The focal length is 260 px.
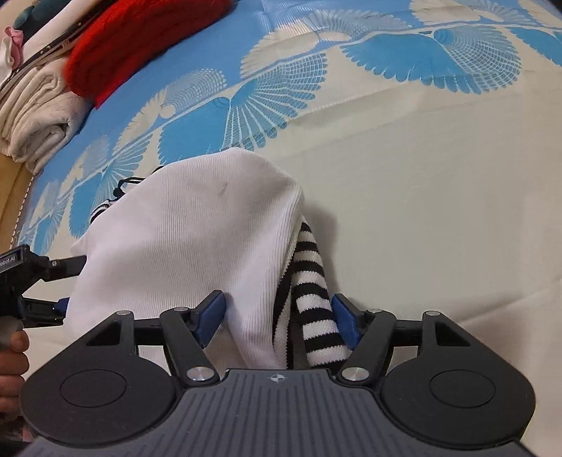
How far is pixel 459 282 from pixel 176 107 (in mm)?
454

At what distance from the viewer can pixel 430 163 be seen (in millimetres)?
177

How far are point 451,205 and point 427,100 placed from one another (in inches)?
4.55

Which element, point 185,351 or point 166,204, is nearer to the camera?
point 185,351

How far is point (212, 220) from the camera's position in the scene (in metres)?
0.152

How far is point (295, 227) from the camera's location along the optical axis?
155 millimetres

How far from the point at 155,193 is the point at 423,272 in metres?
0.183

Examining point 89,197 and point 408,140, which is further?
point 89,197

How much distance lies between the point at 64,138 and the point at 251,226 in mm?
1006

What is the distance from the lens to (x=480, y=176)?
0.510 ft

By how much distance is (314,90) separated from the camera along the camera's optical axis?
260 millimetres

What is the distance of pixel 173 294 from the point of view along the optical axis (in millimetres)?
149

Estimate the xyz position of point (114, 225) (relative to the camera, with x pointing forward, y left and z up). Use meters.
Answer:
(0.157, 0.114, 0.007)

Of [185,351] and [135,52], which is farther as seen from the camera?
[135,52]

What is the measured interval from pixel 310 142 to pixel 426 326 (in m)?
0.197

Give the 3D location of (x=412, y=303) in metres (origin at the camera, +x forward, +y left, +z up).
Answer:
(0.150, -0.086, -0.044)

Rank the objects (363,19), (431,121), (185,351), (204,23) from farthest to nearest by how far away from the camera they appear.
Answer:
(204,23)
(363,19)
(431,121)
(185,351)

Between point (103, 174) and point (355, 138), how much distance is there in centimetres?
45.6

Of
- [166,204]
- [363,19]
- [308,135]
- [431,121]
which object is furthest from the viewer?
[363,19]

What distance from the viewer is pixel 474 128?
0.169 m

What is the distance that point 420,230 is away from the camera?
0.539ft

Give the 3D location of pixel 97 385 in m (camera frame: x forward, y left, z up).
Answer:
(0.044, 0.043, -0.036)

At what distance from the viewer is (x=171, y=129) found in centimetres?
36.1
